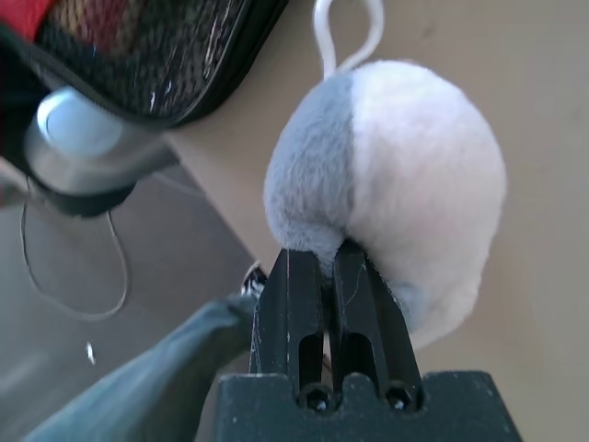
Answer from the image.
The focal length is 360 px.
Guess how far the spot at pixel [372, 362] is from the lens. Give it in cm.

About 7.4 centimeters.

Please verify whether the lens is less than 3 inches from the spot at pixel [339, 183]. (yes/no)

No.

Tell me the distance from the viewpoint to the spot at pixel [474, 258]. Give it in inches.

About 4.1 inches.

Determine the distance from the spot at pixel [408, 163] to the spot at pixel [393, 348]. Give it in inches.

About 1.9 inches.

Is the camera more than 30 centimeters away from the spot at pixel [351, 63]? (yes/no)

No.

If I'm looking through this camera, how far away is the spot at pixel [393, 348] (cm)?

About 7.6 centimeters.

